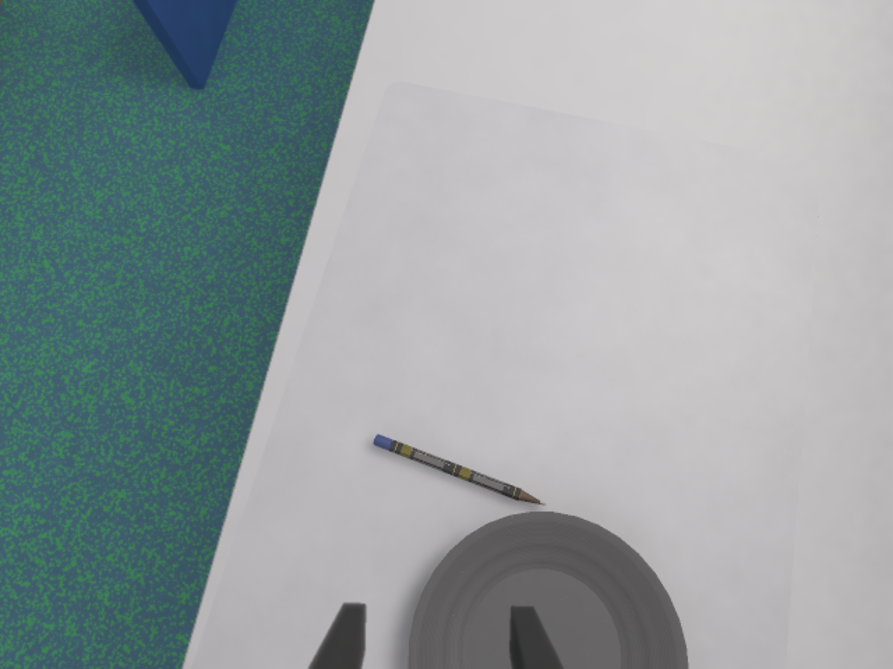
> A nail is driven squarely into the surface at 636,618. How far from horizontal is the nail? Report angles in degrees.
67°.
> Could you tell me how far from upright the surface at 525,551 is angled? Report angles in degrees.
67°.
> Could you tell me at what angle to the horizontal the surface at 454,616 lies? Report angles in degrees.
23°.
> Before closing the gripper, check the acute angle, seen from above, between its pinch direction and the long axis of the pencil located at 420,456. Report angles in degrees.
20°.
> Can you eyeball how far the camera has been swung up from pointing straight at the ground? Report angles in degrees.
16°.
